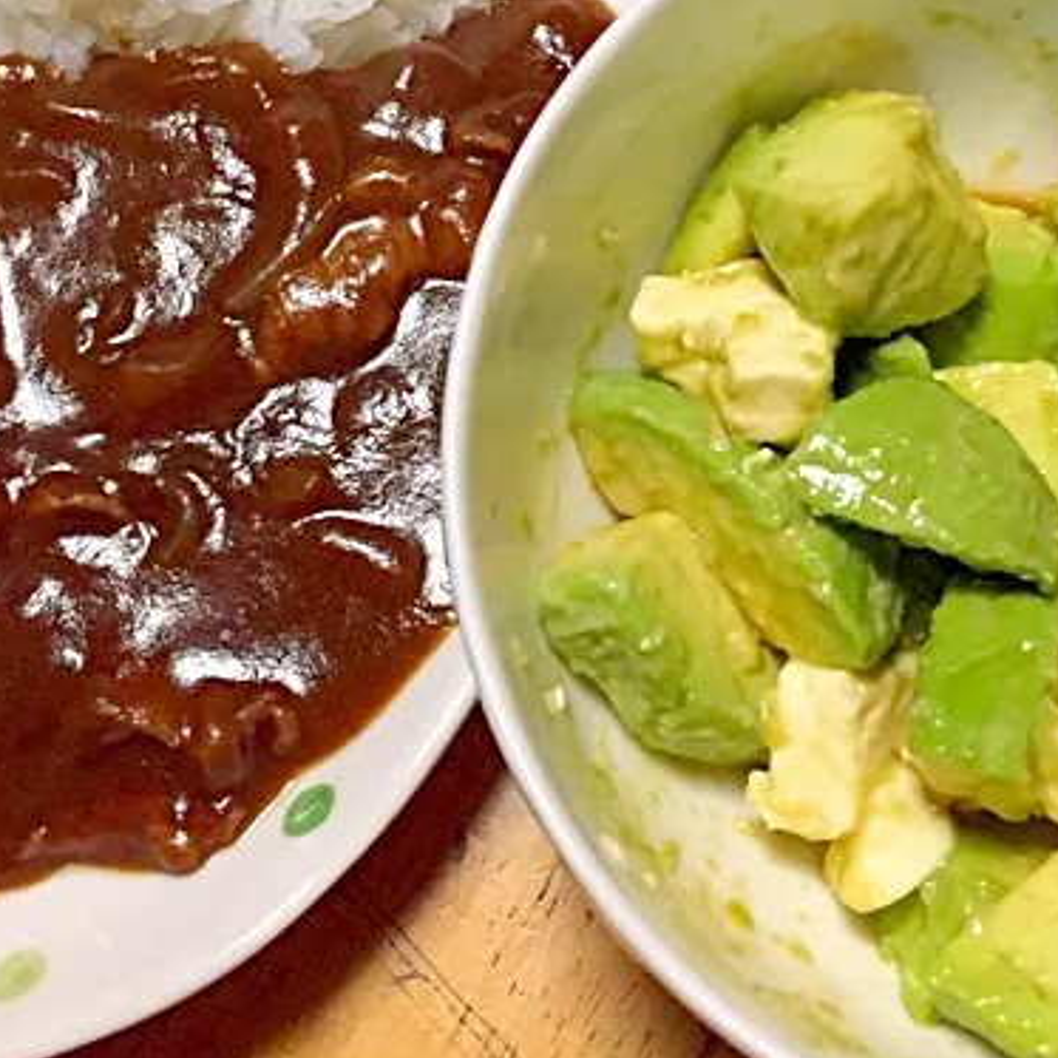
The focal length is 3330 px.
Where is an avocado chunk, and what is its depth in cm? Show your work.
Pixel: (738, 520)
Endpoints: (580, 381), (889, 648)
Apparent size = √((889 - 580)² + (648 - 381)²) = 408 px
Physical size ≈ 4.6 cm
Depth = focal length · physical size / apparent size = 3330 · 4.6 / 408 = 37.5 cm
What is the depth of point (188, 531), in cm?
42.9
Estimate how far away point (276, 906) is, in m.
0.404
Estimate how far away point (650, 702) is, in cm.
37.1
